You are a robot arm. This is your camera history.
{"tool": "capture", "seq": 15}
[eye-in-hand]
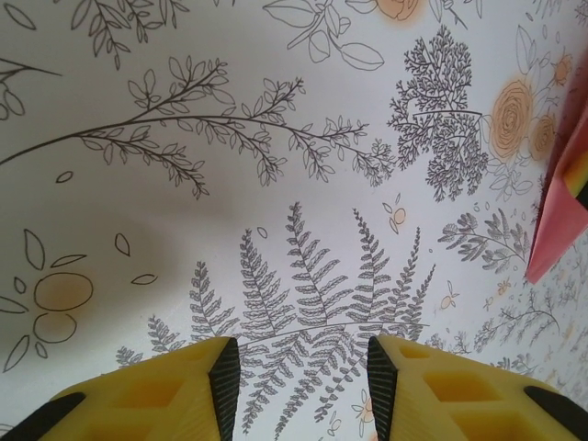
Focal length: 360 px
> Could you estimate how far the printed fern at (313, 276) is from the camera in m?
0.138 metres.
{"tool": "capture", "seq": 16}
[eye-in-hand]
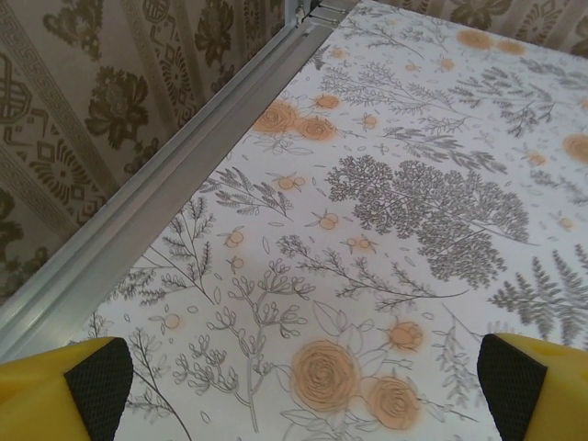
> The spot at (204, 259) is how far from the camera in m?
0.246 metres.
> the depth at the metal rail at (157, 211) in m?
0.268 metres.
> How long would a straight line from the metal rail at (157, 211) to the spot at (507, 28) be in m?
0.442 metres.
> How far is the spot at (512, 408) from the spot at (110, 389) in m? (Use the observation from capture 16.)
0.093 metres.
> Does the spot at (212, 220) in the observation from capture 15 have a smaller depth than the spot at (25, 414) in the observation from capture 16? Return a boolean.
False
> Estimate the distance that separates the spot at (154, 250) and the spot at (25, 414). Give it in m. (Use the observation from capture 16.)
0.196 metres.
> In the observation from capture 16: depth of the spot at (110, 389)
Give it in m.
0.085 metres.
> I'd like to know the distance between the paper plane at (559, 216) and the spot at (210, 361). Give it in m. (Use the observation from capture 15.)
0.252 metres.
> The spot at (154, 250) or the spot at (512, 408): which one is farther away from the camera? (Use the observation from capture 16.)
The spot at (154, 250).
